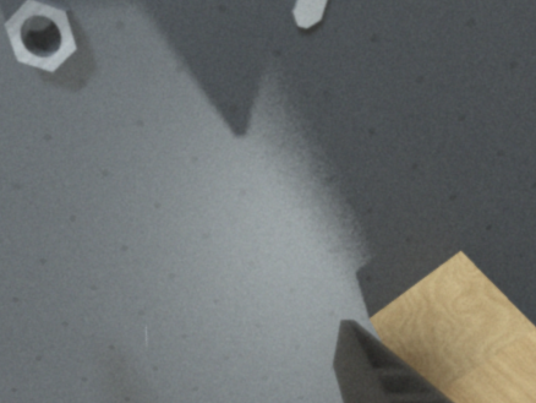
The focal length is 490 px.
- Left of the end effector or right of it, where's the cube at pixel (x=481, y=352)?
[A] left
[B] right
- [B]
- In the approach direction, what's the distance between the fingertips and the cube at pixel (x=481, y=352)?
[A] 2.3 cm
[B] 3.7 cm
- [A]
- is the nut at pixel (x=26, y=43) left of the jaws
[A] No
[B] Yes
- [B]
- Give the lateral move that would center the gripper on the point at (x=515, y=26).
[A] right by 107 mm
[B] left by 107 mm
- [A]
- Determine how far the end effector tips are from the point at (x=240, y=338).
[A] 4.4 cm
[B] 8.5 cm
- [B]
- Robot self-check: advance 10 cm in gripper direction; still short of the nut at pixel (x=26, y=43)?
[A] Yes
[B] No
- [B]
